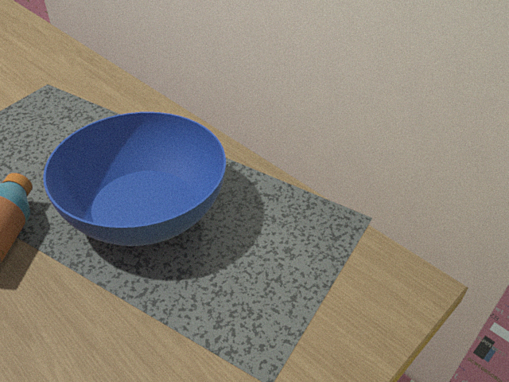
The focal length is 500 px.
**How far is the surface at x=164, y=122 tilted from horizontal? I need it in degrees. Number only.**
81

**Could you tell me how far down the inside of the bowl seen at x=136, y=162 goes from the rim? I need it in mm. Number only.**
64

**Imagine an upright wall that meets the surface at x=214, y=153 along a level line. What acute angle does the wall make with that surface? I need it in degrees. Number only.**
17

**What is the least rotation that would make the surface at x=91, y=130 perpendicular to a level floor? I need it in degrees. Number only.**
7

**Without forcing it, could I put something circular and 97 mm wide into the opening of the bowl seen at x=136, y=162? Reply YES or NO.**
YES

